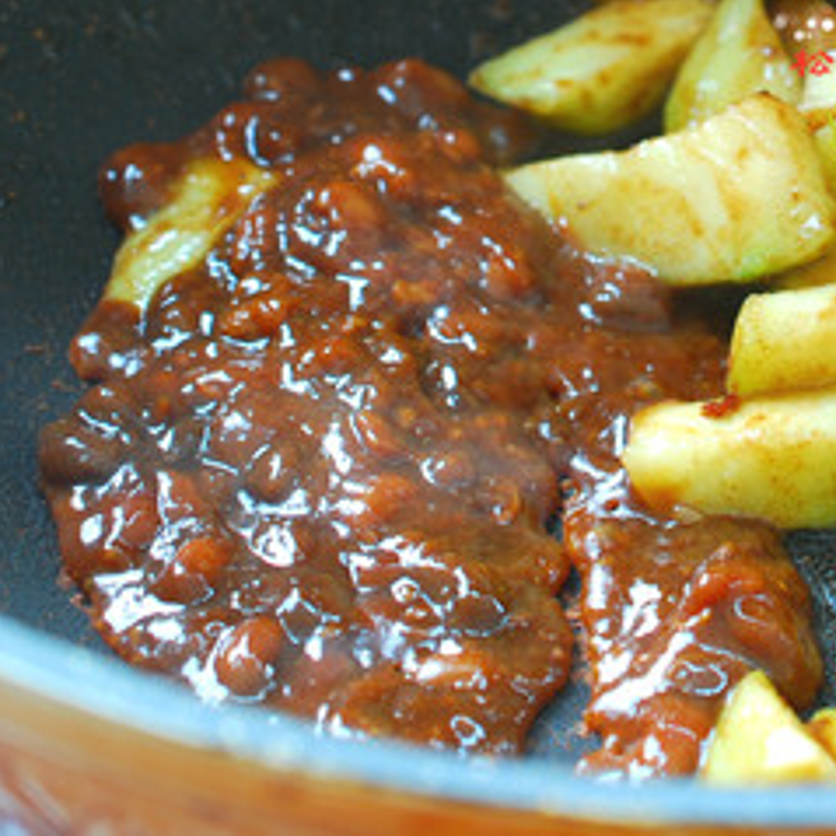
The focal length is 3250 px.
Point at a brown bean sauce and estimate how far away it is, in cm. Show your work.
Position in the image: (404, 445)
Opposite edges: (103, 180), (711, 718)
Apparent size = sqrt((711 - 103)**2 + (718 - 180)**2) = 812 px
Real size ~ 11.0 cm
Distance = focal length * real size / apparent size = 3250 * 11.0 / 812 = 44.0 cm
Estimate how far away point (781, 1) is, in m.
0.50
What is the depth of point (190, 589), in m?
0.42
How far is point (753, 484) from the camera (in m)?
0.44
